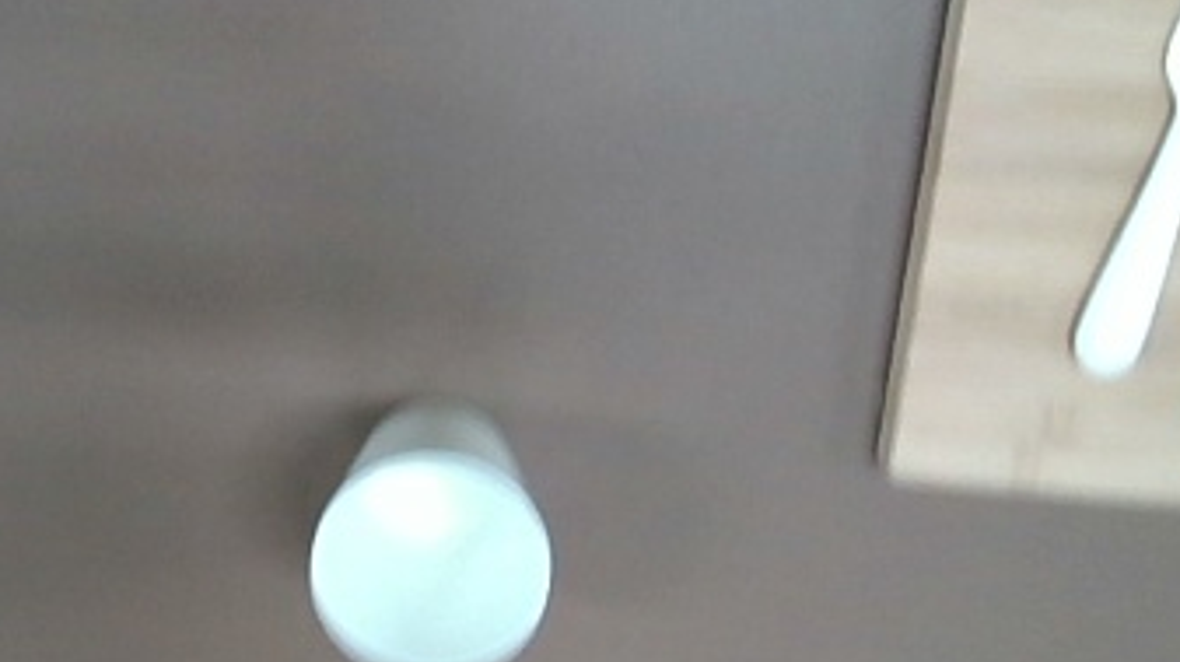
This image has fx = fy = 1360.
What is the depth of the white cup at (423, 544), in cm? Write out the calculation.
True size ≈ 7.4 cm
Edge pixels: (316, 544), (547, 544)
Apparent size = 547 - 316 = 231 px
Distance from the camera = focal length · true size / apparent size = 1360 · 7.4 / 231 = 43.6 cm
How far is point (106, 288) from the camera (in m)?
0.502
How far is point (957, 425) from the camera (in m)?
0.485
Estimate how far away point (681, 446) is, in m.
0.504
